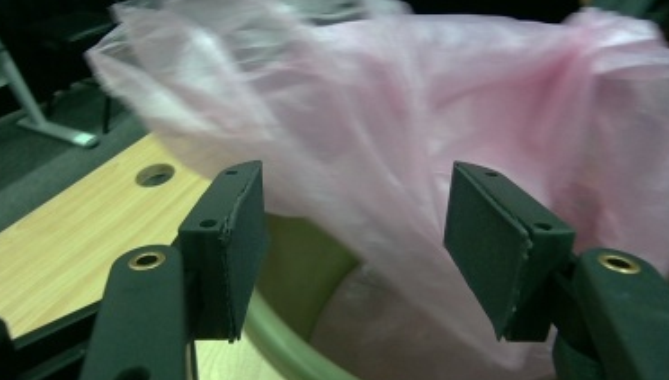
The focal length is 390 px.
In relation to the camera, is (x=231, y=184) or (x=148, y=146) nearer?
(x=231, y=184)

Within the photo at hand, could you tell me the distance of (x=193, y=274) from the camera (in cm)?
7.6

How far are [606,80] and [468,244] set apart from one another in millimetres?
109

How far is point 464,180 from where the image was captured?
10.1 centimetres

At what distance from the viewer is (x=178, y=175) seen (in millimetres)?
500

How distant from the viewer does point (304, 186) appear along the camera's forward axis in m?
0.162

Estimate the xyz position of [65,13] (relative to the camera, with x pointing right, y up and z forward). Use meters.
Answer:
(-1.410, 0.925, 1.993)

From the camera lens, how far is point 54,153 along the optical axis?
171.4 centimetres

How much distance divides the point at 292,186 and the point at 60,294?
0.329m

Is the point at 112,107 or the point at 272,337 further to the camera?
the point at 112,107

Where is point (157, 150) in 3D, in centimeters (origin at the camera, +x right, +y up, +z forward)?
(-25.1, 5.6, 54.5)

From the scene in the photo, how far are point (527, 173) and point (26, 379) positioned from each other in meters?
0.188

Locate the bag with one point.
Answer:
[394,107]

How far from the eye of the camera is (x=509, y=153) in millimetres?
181

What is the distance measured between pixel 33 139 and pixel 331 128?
86.17 inches

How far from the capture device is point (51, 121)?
75.42 inches

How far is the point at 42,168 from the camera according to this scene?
5.346 ft

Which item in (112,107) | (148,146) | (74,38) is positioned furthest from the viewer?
(112,107)
